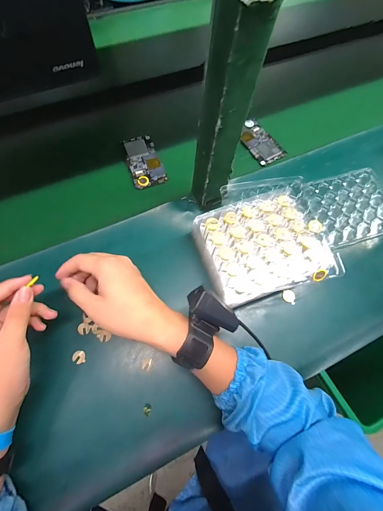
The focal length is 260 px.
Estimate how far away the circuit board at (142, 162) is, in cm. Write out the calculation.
Opposite edges: (137, 137), (153, 186)
Real size ≈ 10.4 cm
Size in pixels = √((153 - 137)² + (186 - 137)²) = 52 px
Depth = focal length · real size / size in pixels = 260 · 10.4 / 52 = 52.0 cm
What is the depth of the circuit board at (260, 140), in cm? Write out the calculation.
Opposite edges: (245, 121), (281, 158)
Real size ≈ 11.2 cm
Size in pixels = √((281 - 245)² + (158 - 121)²) = 52 px
Depth = focal length · real size / size in pixels = 260 · 11.2 / 52 = 56.0 cm
